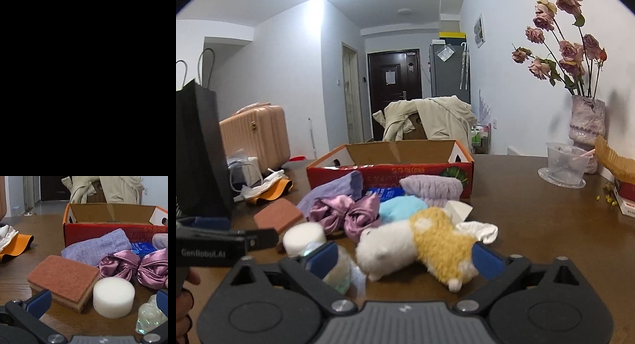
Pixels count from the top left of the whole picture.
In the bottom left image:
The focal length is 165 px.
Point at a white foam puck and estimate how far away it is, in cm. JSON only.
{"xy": [113, 297], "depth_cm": 21.0}
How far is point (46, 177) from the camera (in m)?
4.120
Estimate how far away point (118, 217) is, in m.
0.576
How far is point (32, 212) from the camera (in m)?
3.353
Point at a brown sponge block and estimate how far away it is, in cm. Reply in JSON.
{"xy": [63, 280], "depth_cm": 23.2}
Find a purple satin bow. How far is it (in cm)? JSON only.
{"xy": [134, 266], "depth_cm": 27.1}
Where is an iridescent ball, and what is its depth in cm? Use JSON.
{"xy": [149, 315], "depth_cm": 17.7}
